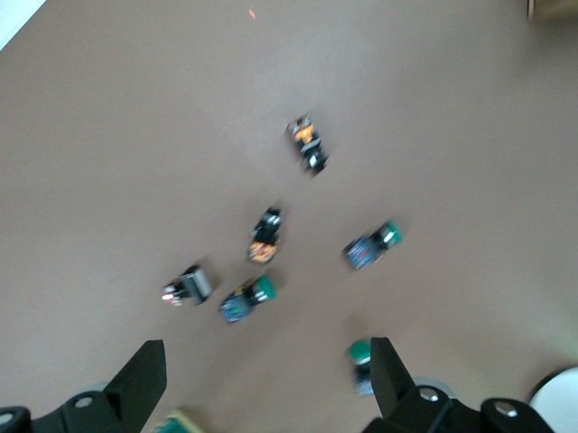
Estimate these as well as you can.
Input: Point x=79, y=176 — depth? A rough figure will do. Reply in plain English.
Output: It's 49 cm away.
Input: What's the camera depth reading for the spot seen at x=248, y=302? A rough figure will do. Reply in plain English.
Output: Somewhere near 51 cm.
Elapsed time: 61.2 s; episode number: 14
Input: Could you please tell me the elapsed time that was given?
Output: The elapsed time is 61.2 s.
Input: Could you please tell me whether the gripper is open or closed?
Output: It is open
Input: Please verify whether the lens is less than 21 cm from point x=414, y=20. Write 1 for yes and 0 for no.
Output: 0
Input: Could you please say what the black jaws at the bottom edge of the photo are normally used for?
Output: Grasping and picking up objects
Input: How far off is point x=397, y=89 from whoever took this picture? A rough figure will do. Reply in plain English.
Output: Looks like 49 cm.
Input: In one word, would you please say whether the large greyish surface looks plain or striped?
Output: Plain
